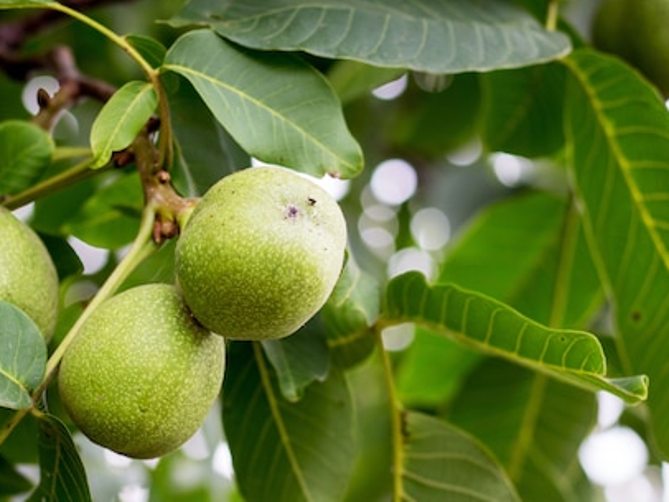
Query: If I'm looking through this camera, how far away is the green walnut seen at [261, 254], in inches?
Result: Approx. 15.8 inches.
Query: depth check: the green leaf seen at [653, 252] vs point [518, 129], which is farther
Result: Point [518, 129].
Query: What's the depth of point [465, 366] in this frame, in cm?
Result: Approx. 64.6 centimetres.
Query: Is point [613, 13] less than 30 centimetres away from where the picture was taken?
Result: No.
